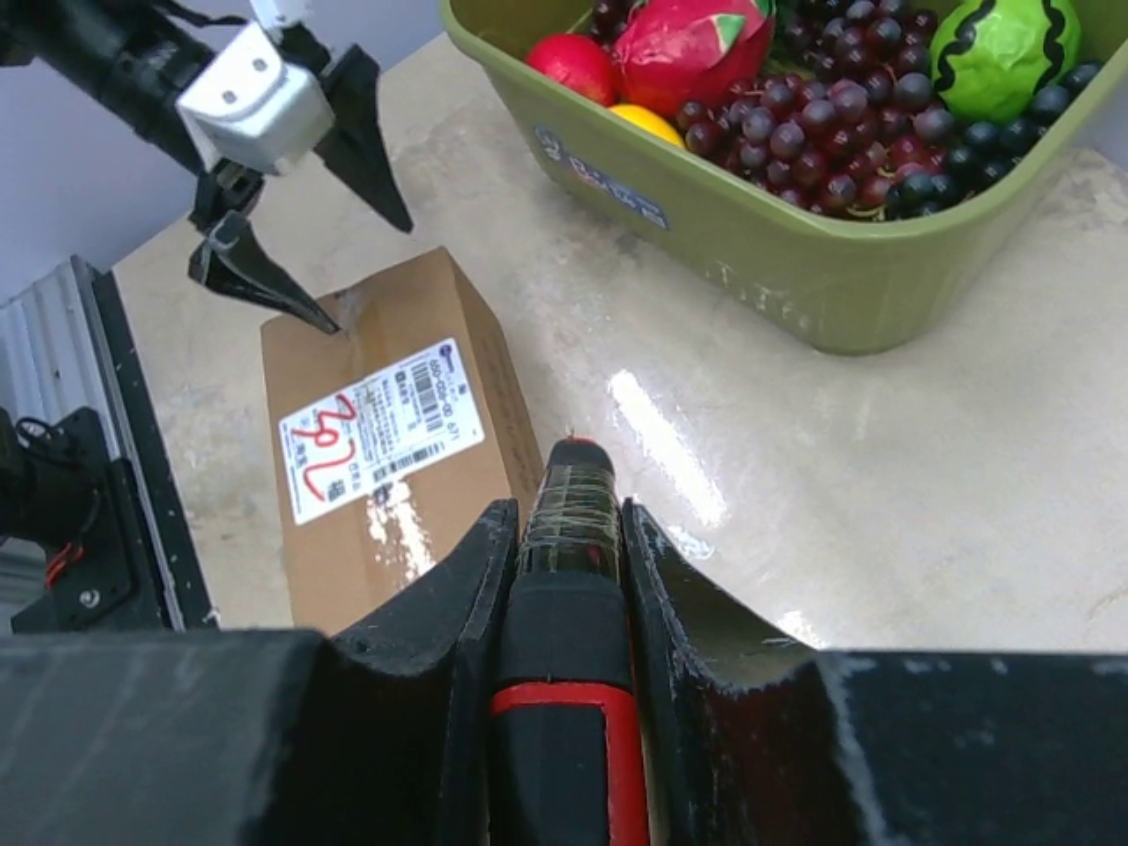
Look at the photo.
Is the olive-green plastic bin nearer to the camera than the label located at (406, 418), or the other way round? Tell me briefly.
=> Going with the olive-green plastic bin.
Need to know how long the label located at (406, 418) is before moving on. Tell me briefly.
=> It comes to about 5.1in.
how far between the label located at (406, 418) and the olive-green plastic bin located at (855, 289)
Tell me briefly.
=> Around 10.3in.
